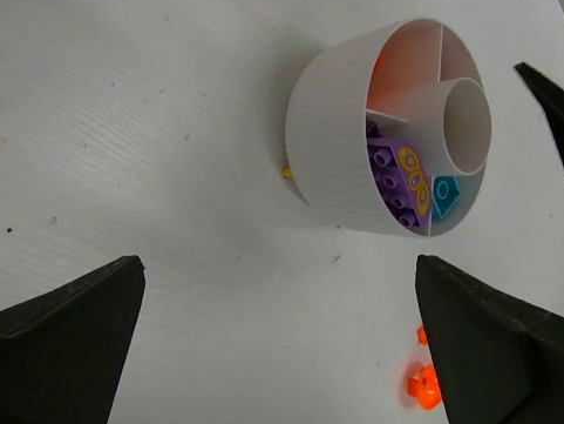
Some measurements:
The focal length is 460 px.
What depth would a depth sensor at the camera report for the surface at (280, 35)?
34 cm

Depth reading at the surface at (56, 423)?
10 cm

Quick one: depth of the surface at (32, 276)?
24 cm

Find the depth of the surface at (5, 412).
8 cm

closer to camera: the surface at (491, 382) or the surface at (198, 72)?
The surface at (491, 382)

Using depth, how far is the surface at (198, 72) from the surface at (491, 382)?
26 cm

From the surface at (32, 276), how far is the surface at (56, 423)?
17 cm

